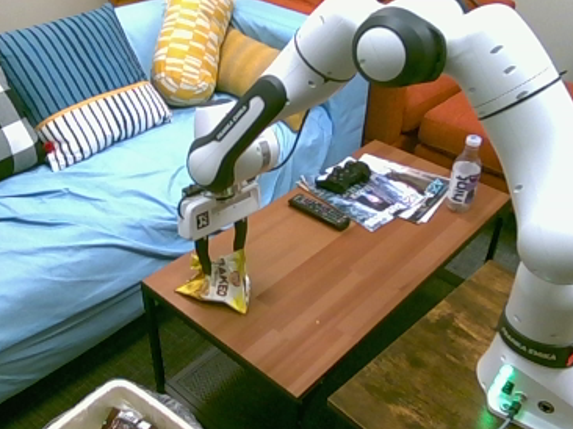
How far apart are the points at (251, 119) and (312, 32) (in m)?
0.164
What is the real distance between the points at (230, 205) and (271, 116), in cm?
32.8
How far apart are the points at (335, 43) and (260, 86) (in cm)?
13.6
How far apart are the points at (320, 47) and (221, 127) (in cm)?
21.4
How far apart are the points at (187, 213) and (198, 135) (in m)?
0.148
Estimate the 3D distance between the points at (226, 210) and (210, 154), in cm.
22.8
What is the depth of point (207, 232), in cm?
122.0
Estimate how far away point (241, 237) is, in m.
1.310
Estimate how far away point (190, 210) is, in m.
1.172
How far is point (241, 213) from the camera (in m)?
1.279
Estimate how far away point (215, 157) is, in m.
1.032
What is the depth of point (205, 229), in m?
1.214
